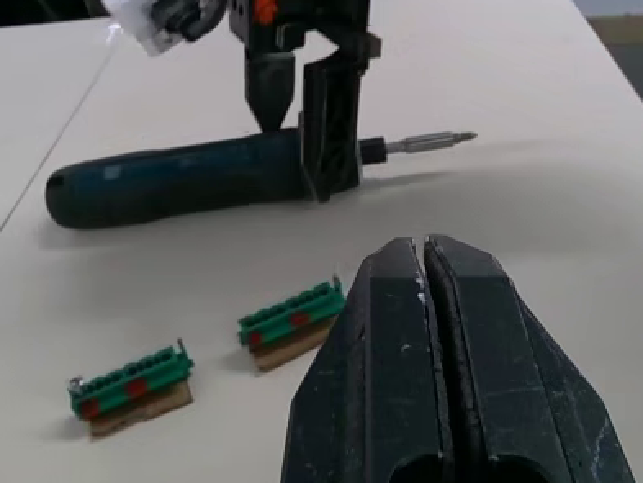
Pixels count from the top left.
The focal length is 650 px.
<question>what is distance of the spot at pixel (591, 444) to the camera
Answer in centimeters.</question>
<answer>Roughly 5.9 centimeters.</answer>
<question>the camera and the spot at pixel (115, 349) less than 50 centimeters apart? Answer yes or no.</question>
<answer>Yes</answer>
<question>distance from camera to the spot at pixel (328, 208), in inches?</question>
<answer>Estimated at 12.8 inches.</answer>
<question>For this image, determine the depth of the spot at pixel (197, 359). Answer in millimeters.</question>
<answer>The depth is 272 millimeters.</answer>
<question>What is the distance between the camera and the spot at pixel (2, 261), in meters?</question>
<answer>The depth is 0.345 meters.</answer>
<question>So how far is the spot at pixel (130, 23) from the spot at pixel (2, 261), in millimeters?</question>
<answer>Around 154 millimeters, point to point.</answer>
